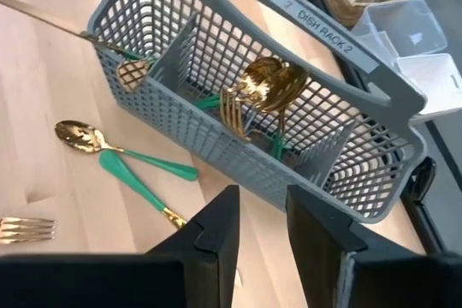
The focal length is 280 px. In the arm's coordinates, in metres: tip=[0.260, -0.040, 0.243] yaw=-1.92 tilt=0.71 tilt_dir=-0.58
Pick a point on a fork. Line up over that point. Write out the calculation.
Fork: pixel (8, 230)
Where the gripper would land: (205, 231)
Error right in the image ≈ -0.211 m
Error up in the image ≈ -0.005 m
Image right, in the arm's axes = (cos(yaw), sin(yaw)) = (cos(-1.92), sin(-1.92)) = (-0.342, -0.940)
Image up, in the arm's axes = (-sin(yaw), cos(yaw)) = (0.940, -0.342)
Move = error right × image right + error up × image up = -0.211 × (-0.342, -0.940) + (-0.005) × (0.940, -0.342) = (0.067, 0.200) m
New position = tip + move = (0.260, -0.040) + (0.067, 0.200) = (0.327, 0.160) m
Length of the move = √(0.067² + 0.200²) = 0.211 m
Lined up to begin with (within 0.02 m)? 0.211 ≥ 0.02, so no
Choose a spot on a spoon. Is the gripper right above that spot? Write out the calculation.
Spoon: pixel (78, 133)
Where the gripper would land: (205, 231)
Error right in the image ≈ -0.158 m
Error up in the image ≈ 0.106 m
Image right, in the arm's axes = (cos(yaw), sin(yaw)) = (cos(-1.92), sin(-1.92)) = (-0.342, -0.940)
Image up, in the arm's axes = (-sin(yaw), cos(yaw)) = (0.940, -0.342)
Move = error right × image right + error up × image up = -0.158 × (-0.342, -0.940) + 0.106 × (0.940, -0.342) = (0.154, 0.112) m
New position = tip + move = (0.260, -0.040) + (0.154, 0.112) = (0.414, 0.072) m
Length of the move = √(0.154² + 0.112²) = 0.190 m
Lined up (within 0.02 m)? 0.190 ≥ 0.02, so no
